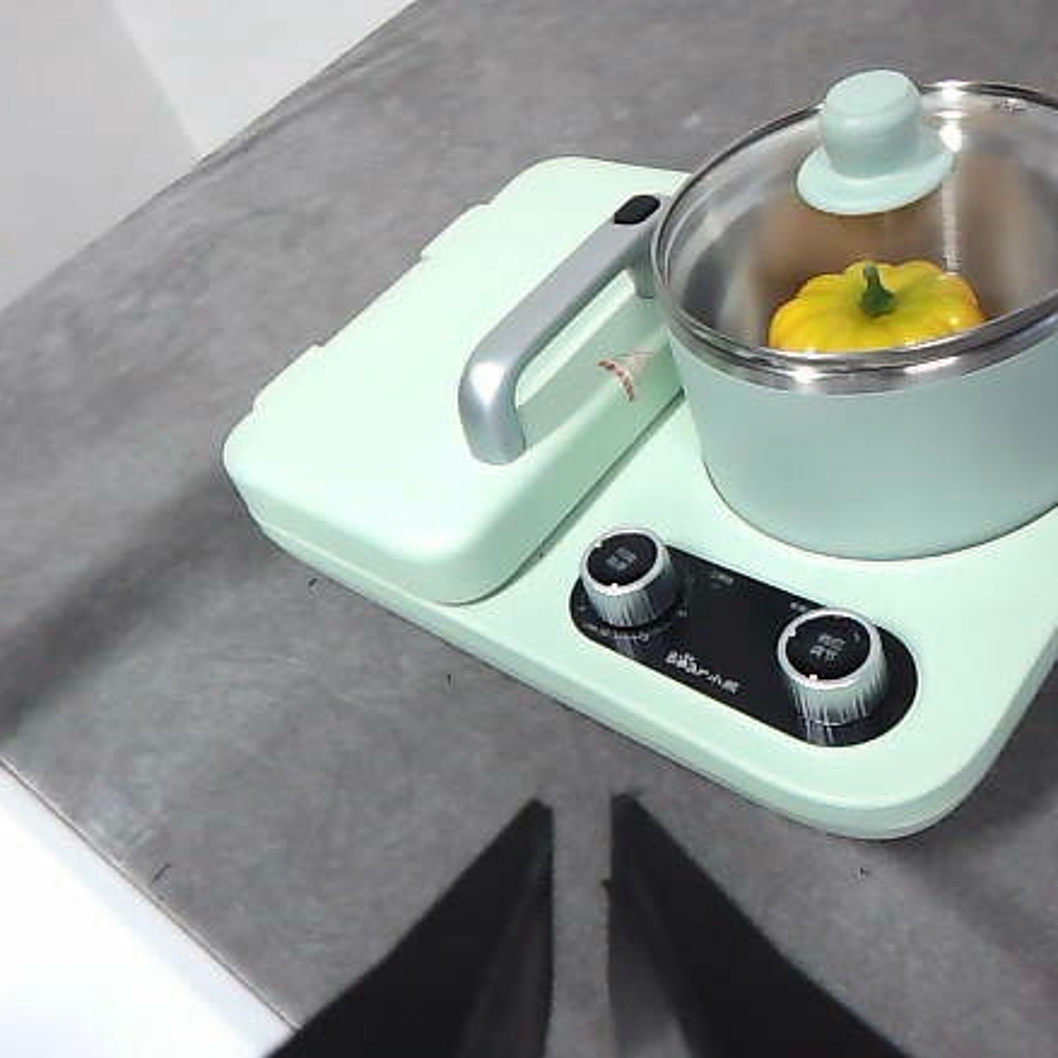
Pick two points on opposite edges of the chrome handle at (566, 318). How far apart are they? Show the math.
Actual size ~ 13.0 cm
Endpoints: (468, 437), (666, 198)
Size in the image = sqrt((666 - 468)**2 + (437 - 198)**2) = 310 px
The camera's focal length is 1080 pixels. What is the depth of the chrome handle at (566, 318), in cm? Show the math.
Distance from the camera = focal length * actual size / size in the image = 1080 * 13.0 / 310 = 45.3 cm
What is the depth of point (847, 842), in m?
0.38
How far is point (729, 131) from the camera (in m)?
0.72
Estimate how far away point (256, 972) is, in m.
0.41
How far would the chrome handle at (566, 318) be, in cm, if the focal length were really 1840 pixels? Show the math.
Distance from the camera = focal length * actual size / size in the image = 1840 * 13.0 / 310 = 77.2 cm
